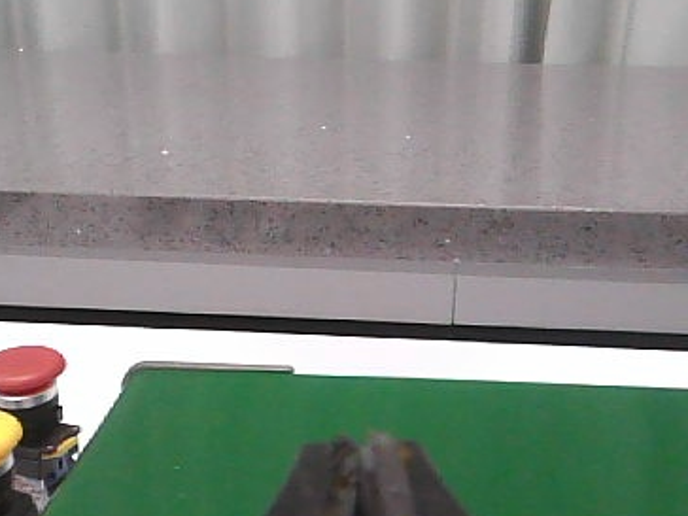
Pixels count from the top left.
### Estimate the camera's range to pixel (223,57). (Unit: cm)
110.2 cm

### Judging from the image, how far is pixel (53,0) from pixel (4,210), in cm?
55.7 cm

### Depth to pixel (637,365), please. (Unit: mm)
596 mm

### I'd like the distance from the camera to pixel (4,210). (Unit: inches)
24.5 in

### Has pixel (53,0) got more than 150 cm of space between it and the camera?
No

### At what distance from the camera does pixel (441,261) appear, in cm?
61.0 cm

